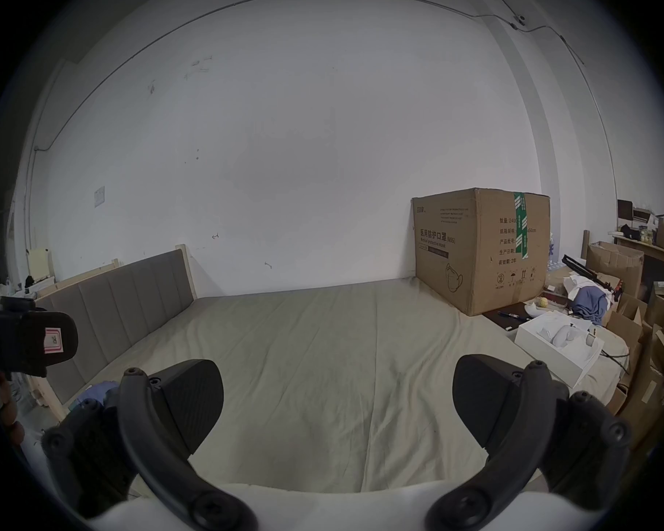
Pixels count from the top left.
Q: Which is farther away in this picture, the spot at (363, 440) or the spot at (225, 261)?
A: spot at (225, 261)
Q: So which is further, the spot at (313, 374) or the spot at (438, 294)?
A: spot at (438, 294)
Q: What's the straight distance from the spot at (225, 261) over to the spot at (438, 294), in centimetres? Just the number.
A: 126.9
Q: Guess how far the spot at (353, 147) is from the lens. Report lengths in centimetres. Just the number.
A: 110.0
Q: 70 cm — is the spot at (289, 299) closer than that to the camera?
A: No
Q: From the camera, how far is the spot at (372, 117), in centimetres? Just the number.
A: 105.3
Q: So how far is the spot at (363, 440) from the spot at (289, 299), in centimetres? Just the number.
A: 85.4
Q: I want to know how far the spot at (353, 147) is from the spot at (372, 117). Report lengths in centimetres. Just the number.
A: 24.7
